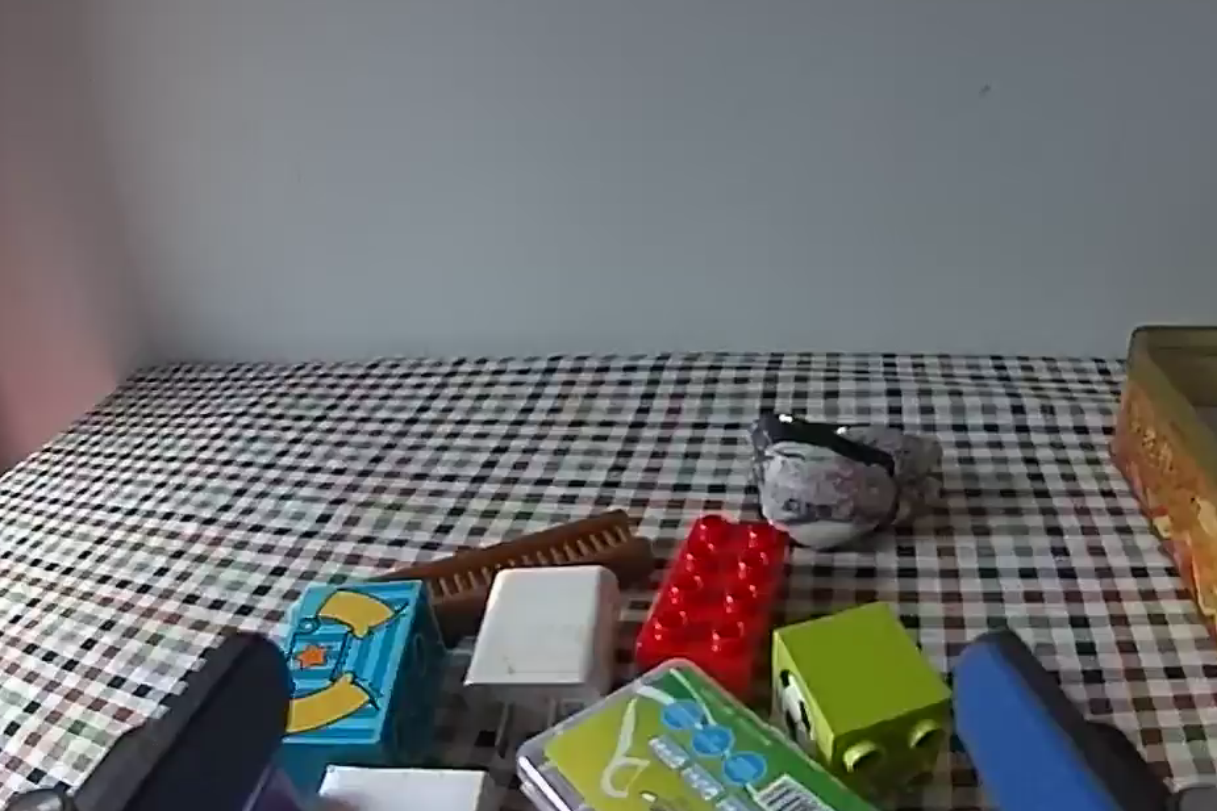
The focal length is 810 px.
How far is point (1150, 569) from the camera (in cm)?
22.4
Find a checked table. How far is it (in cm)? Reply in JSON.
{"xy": [117, 510], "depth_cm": 33.4}
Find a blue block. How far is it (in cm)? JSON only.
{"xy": [361, 668], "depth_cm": 19.3}
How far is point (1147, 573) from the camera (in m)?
0.223
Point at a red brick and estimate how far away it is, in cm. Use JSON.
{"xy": [716, 596], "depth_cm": 22.1}
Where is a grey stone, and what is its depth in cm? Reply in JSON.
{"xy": [841, 484], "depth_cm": 25.3}
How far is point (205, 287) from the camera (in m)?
0.468
